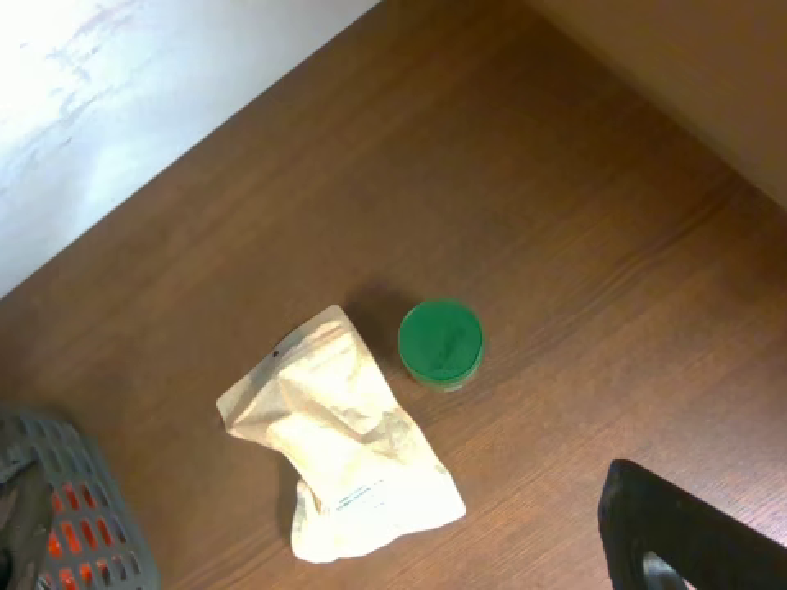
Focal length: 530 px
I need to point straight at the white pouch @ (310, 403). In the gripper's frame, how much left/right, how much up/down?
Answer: Left 1.9 cm / down 21.3 cm.
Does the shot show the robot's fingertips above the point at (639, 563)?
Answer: Yes.
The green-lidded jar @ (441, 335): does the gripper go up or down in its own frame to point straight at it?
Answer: Down.
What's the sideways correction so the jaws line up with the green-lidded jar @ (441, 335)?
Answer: Right 8.5 cm.
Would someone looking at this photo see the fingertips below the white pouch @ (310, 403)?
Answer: Yes.
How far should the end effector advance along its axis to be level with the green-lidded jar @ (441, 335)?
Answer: Approximately 29.4 cm.
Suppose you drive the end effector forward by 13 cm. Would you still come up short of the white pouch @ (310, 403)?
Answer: Yes.
